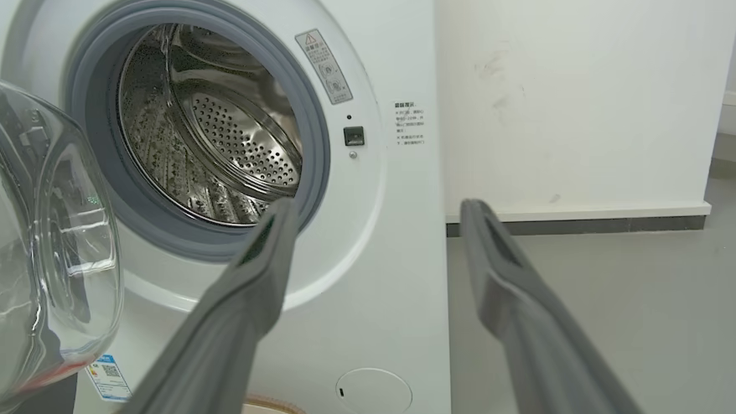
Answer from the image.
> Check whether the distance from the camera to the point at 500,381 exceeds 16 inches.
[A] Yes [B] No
A
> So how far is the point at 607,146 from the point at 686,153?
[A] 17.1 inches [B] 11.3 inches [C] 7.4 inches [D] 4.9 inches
C
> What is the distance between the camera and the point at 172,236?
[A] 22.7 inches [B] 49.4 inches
A
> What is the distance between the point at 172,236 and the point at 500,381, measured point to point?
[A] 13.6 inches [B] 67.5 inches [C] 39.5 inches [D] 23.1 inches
D
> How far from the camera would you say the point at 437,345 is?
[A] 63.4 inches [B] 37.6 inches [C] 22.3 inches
C
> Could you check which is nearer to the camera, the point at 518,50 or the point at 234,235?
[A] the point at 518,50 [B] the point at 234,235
B
